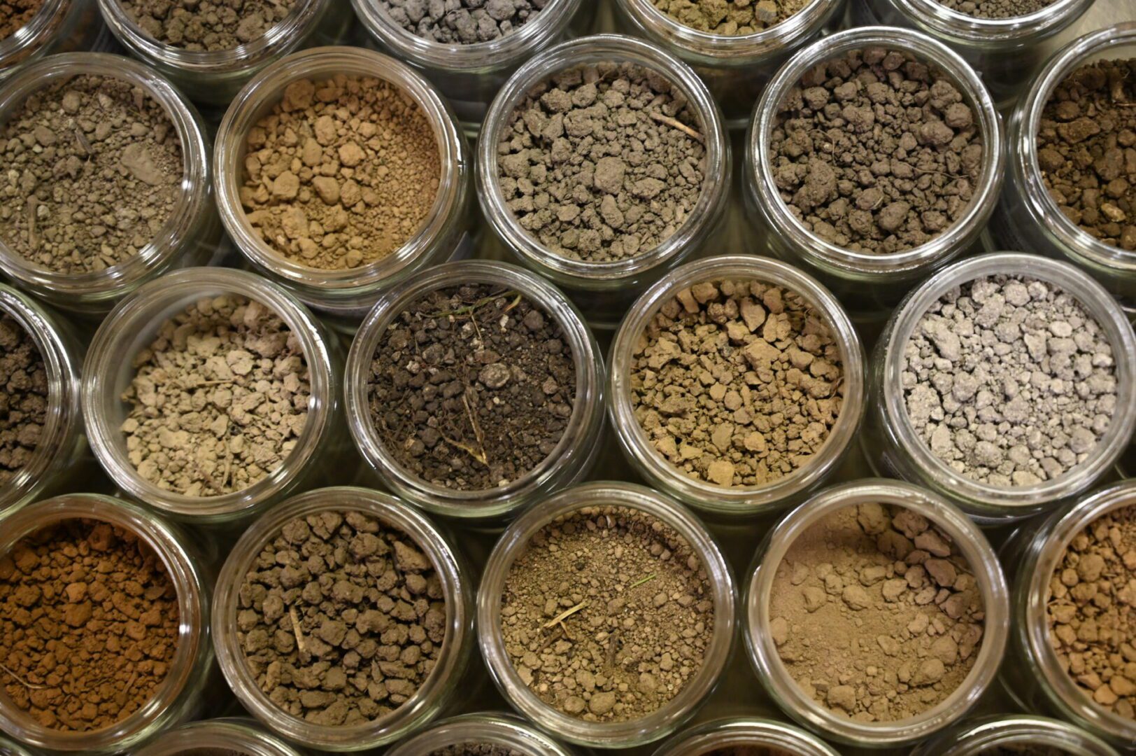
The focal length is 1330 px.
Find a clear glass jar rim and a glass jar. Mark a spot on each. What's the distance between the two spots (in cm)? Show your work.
Clear glass jar rim: pixel (522, 540), depth ≈ 45.1 cm
Glass jar: pixel (639, 269), depth ≈ 45.2 cm
Offset in the image plane ≈ 10.0 cm
Depth offset = 45.2 - 45.1 = 0.1 cm
Total distance = sqrt(offset in the image plane^2 + depth offset^2) = sqrt(10.0^2 + 0.1^2) = 10.0 cm
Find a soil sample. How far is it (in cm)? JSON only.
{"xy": [341, 617], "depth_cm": 45.6}
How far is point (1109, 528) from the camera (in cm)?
43.8
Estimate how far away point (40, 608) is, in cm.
46.9
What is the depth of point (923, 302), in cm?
44.2
